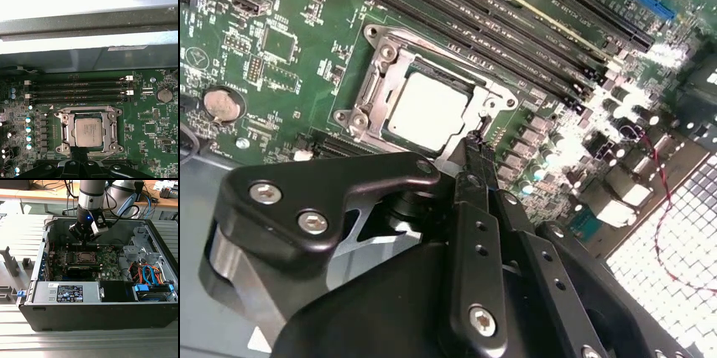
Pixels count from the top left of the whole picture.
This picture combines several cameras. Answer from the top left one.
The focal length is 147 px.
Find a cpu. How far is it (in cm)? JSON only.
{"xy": [88, 132], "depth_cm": 21.6}
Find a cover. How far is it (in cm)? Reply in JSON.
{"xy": [68, 134], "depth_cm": 21.9}
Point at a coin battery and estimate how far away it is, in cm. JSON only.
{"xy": [164, 95], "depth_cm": 21.1}
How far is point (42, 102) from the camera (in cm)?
23.0
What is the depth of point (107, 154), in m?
0.220
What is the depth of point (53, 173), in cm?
9.5
